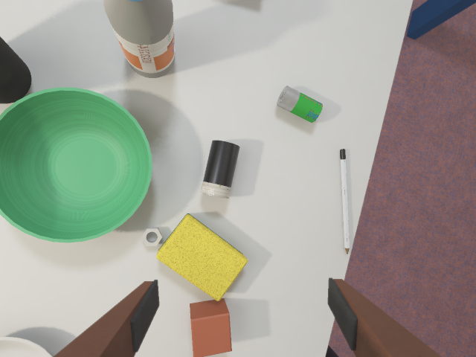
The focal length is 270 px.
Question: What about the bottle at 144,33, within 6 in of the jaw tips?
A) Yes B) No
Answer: B

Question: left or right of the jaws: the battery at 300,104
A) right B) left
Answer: A

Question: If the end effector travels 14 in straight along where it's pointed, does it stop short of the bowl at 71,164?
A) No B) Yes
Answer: A

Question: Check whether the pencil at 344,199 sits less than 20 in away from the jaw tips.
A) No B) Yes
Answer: B

